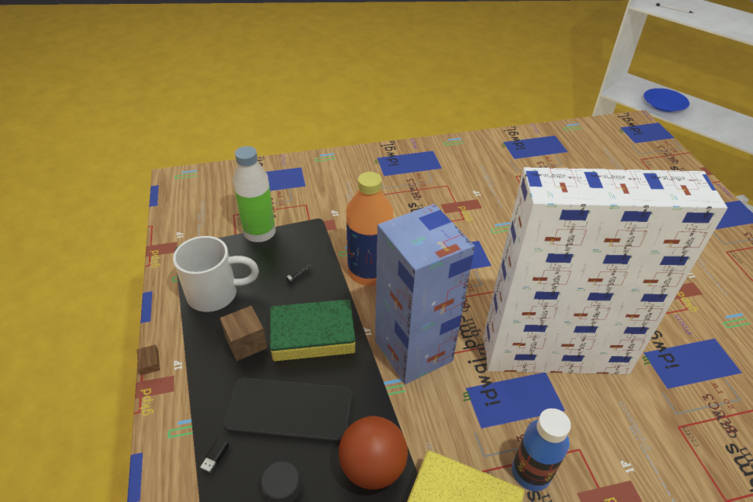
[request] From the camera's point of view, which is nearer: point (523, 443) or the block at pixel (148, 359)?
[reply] point (523, 443)
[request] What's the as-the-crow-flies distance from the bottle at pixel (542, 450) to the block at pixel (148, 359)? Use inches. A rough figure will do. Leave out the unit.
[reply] 19
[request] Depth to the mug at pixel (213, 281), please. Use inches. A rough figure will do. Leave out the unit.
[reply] 30
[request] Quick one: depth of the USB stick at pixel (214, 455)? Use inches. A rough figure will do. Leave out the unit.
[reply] 25
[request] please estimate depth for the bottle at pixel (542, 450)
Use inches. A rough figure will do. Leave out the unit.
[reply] 22
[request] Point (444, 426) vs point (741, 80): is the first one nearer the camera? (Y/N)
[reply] Y
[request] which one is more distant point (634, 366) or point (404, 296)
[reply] point (634, 366)
